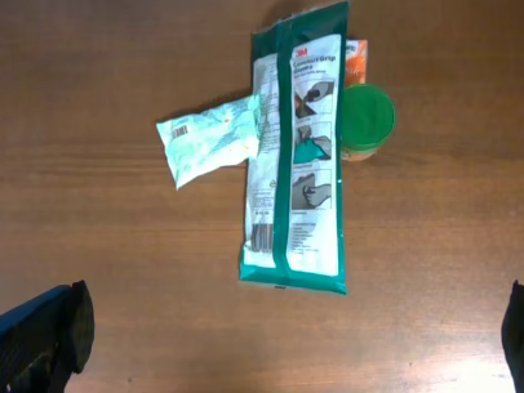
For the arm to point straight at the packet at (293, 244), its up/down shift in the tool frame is 18 centimetres down.
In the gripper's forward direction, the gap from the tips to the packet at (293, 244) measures 28 centimetres.
